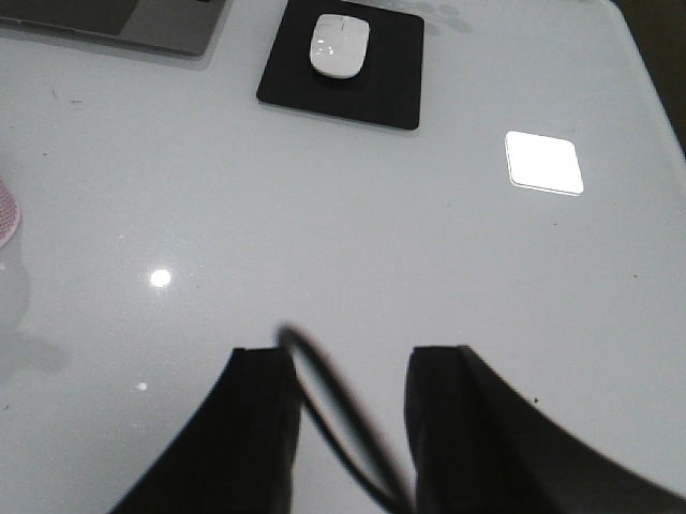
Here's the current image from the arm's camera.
- the point at (382, 133) range from camera (cm): 51.9
- estimated depth of the point at (169, 91) (cm): 51.0
- camera range to the point at (97, 51) (cm): 52.8
- deeper of the point at (105, 25) and the point at (511, 397): point at (105, 25)
